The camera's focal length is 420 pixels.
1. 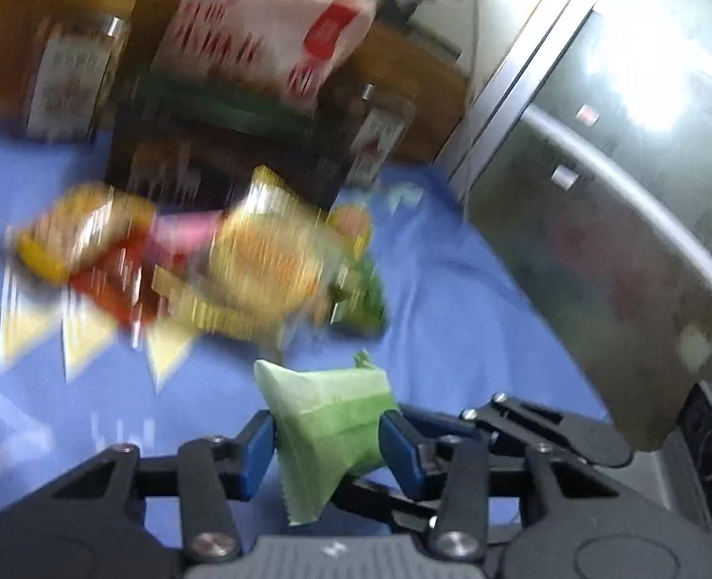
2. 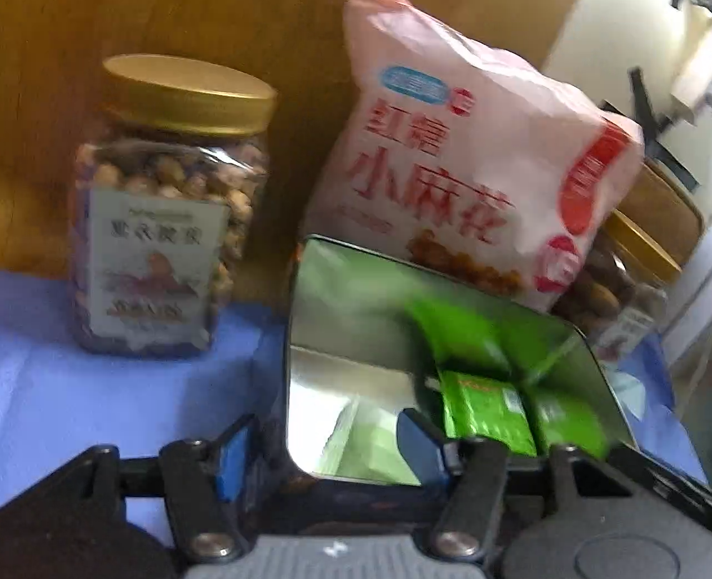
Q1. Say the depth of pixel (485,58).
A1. 206 millimeters.

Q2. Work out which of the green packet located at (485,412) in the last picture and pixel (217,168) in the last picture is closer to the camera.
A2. That would be pixel (217,168) in the last picture.

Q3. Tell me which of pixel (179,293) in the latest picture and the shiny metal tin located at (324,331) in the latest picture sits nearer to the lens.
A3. Pixel (179,293) in the latest picture is in front.

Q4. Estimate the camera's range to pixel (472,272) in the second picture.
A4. 249 millimeters or so.

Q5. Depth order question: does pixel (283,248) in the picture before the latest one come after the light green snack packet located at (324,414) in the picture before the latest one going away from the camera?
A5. Yes.

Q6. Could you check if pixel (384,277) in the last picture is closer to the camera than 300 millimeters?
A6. Yes.

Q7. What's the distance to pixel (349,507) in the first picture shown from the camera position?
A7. It's roughly 152 millimeters from the lens.

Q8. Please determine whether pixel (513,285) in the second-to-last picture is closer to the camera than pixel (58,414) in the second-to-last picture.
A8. No.

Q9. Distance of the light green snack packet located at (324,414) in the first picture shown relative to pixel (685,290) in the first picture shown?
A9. approx 578 millimeters

